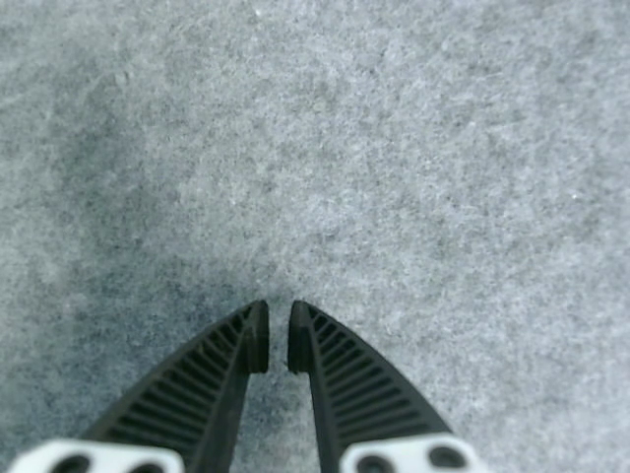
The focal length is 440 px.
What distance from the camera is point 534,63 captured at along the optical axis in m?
0.148

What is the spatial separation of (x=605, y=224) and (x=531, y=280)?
29 millimetres

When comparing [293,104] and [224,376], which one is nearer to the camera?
[224,376]

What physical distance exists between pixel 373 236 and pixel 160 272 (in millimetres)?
75

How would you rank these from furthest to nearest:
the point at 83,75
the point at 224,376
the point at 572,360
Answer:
the point at 83,75 → the point at 572,360 → the point at 224,376

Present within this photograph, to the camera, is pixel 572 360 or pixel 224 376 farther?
pixel 572 360

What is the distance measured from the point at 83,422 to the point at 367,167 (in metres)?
0.131

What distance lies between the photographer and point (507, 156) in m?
0.146

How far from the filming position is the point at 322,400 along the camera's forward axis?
0.292ft

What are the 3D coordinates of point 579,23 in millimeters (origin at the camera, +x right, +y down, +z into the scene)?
(85, -71, 147)

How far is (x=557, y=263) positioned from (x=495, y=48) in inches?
2.91

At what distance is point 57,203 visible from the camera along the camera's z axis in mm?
161

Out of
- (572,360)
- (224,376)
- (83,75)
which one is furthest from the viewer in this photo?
(83,75)

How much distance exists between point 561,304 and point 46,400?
0.176 metres

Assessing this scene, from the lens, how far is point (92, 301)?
0.514ft

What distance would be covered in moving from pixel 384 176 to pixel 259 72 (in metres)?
0.058

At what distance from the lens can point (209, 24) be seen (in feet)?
0.531

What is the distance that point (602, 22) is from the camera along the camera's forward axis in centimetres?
14.7

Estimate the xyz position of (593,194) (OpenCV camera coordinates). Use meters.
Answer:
(0.087, -0.013, 0.142)

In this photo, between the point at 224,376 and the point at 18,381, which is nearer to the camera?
the point at 224,376

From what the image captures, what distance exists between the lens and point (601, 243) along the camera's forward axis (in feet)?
0.462

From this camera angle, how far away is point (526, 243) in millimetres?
143

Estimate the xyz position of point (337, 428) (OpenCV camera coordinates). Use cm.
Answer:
(0.3, 3.5, 8.3)
